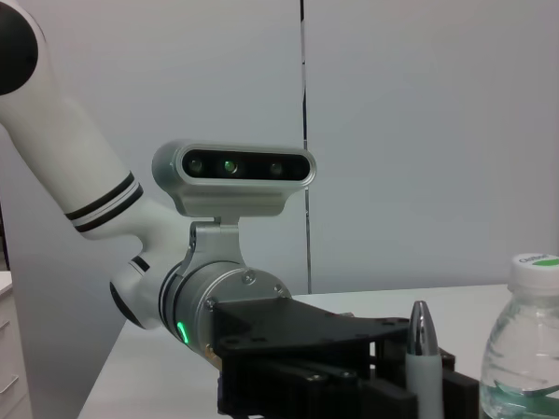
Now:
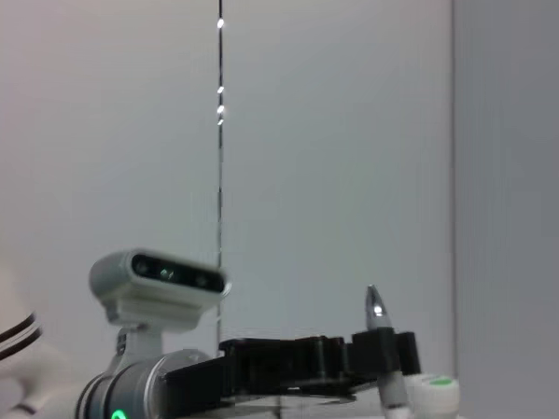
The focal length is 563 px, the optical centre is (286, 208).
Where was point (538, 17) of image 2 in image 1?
out of view
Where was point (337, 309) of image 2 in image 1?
[431, 180]
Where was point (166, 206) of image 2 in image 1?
[248, 74]
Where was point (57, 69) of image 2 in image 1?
out of view
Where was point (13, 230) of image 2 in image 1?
[101, 103]
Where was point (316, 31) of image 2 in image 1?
out of view
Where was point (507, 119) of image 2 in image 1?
out of view
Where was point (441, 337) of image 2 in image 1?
[548, 209]
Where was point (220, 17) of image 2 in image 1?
out of view
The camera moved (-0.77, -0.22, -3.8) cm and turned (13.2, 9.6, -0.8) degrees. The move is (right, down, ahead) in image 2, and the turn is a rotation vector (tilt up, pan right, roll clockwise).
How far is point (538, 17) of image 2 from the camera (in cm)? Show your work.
Match in image 1: out of view, so can't triangulate
Depth ≈ 68.4 cm
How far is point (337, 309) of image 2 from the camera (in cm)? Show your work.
Match in image 1: (431, 180)
Lens distortion: small
Without the rotation = (431, 180) rotated by (-13.2, -9.6, 0.8) degrees = (334, 311)
Disparity in x = 334 - 337 = -3 px, too small to triangulate
Depth ≈ 83.5 cm
